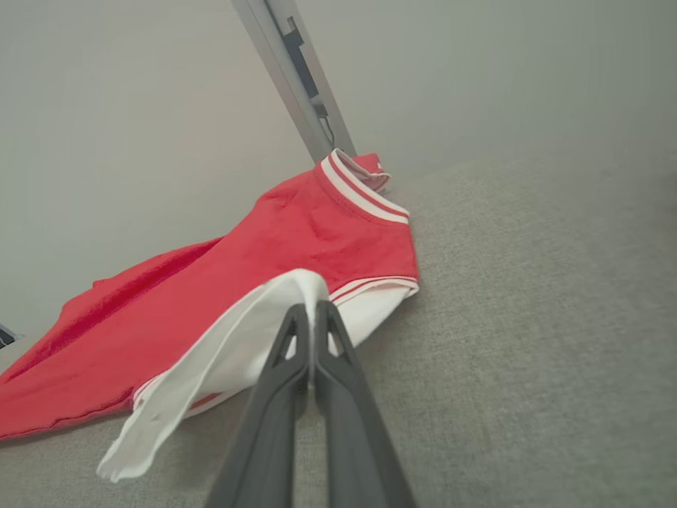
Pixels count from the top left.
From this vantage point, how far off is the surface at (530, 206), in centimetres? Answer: Somewhere near 20.0 centimetres.
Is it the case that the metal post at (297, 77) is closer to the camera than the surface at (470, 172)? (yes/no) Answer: No.
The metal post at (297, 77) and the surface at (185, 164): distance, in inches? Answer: Roughly 9.1 inches.
